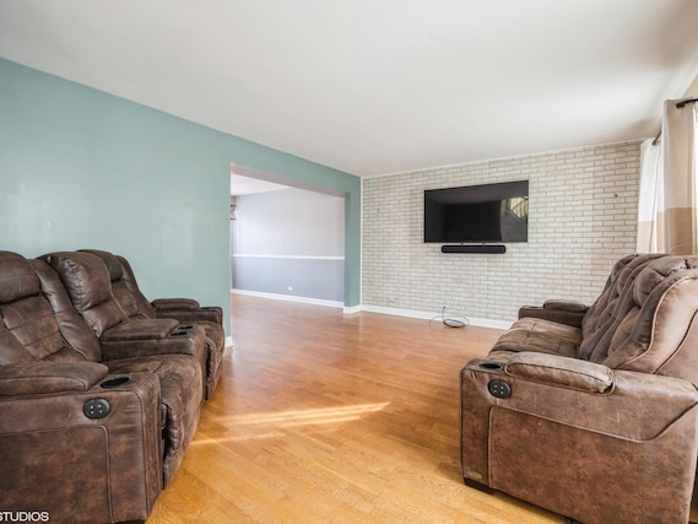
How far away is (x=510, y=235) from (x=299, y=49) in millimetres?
3768

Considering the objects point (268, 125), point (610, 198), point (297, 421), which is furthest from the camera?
point (610, 198)

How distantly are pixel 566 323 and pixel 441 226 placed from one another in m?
2.58

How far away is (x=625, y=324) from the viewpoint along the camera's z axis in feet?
5.35

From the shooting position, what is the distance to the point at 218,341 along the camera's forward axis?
251cm

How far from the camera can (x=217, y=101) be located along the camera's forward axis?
281cm

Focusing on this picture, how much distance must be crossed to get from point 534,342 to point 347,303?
3.88 m

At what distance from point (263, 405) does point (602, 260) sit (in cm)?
431

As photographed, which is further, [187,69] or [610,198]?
[610,198]

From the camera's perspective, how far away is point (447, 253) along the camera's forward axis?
205 inches

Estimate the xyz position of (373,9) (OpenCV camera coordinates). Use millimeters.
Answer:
(124, -1313, 1717)

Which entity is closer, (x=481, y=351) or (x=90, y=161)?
(x=90, y=161)

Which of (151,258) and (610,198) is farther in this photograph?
(610,198)

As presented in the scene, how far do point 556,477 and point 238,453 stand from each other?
1.55m

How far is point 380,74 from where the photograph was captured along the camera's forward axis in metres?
2.37

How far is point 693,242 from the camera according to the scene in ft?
7.25

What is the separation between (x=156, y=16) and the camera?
1763mm

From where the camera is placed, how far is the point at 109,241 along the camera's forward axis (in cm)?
276

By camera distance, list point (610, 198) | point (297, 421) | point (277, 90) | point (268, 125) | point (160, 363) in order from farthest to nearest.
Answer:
point (610, 198)
point (268, 125)
point (277, 90)
point (297, 421)
point (160, 363)

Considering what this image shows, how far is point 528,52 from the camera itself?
6.99 feet

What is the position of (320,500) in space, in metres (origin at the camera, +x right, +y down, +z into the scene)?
(-0.13, 1.09, 1.50)

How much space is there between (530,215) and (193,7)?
441cm

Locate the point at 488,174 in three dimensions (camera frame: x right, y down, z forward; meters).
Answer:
(2.02, -1.26, 4.82)
